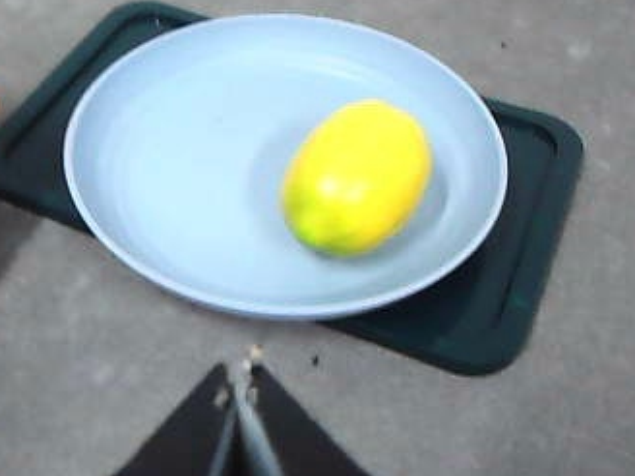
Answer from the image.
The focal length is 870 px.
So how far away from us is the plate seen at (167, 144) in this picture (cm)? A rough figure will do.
Its depth is about 42 centimetres.
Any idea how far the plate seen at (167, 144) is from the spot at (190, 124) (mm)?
Estimated: 18 millimetres.
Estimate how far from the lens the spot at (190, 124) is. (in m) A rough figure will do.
Close to 0.43 metres.
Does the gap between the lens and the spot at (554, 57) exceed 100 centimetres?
No
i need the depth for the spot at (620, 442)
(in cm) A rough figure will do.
Roughly 35 centimetres.
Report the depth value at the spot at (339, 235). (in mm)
I'd estimate 354 millimetres.
